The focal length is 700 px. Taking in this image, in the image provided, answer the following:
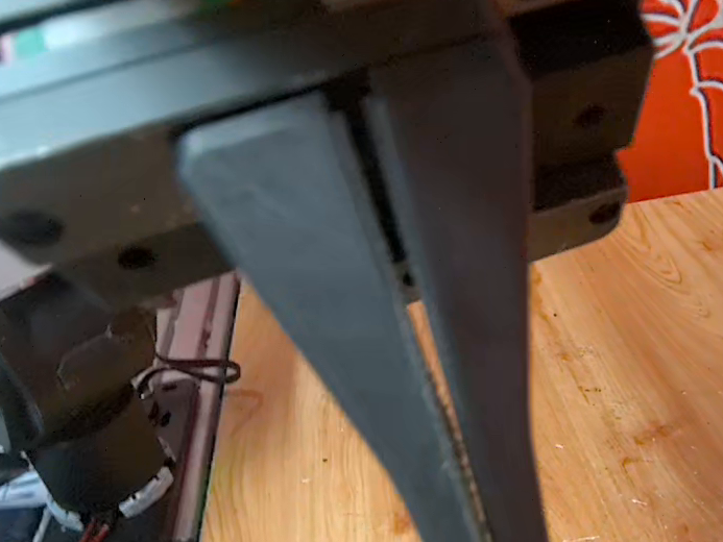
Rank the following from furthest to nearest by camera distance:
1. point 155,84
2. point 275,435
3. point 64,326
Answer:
point 275,435
point 64,326
point 155,84

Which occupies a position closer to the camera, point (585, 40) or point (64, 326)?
point (585, 40)

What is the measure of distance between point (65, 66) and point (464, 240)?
0.054 meters

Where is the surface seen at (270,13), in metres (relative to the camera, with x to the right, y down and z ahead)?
(-0.010, -0.030, 0.102)

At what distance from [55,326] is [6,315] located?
0.020 m

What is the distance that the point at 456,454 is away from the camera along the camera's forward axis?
8.8cm

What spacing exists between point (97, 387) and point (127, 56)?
1.084 feet

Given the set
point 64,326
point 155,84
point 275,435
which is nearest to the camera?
point 155,84

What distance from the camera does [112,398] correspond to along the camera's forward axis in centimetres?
43.8

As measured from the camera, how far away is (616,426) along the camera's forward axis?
43.3 centimetres

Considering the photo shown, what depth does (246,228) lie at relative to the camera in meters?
0.094

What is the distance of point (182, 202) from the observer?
4.36 inches

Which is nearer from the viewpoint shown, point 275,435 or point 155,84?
point 155,84

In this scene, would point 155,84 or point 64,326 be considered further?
point 64,326

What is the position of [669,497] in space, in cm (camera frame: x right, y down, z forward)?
(17.9, 12.4, 37.1)

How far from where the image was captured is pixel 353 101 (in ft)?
0.324

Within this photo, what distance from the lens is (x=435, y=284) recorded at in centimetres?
9.0

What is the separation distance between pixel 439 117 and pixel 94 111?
0.042 meters

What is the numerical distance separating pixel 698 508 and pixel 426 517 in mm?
343

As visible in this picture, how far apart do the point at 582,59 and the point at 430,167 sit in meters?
0.040

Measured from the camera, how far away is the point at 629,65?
116 mm

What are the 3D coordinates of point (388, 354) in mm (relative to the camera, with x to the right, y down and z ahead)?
(4, 10, 90)

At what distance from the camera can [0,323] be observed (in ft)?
1.244
